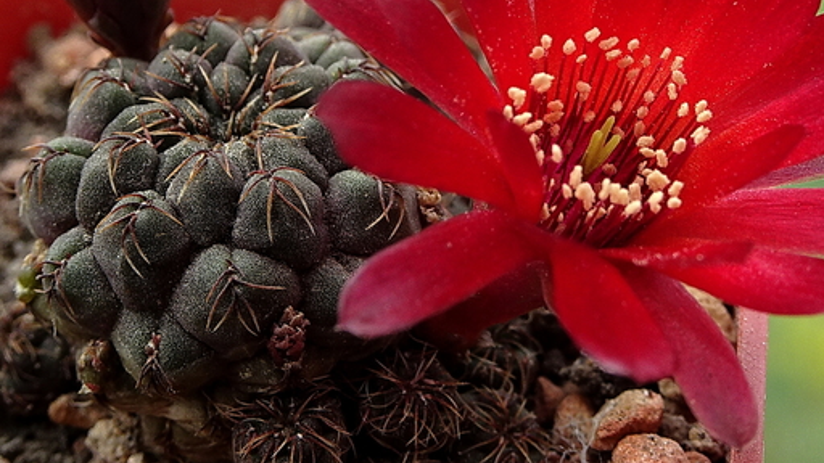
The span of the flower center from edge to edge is 0.5 inches.
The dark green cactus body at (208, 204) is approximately 1.1 inches in width.
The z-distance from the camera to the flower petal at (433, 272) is 3.9 inches.
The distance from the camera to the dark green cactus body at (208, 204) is 4.4 inches.
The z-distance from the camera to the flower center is 4.6 inches.
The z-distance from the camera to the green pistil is 4.5 inches.
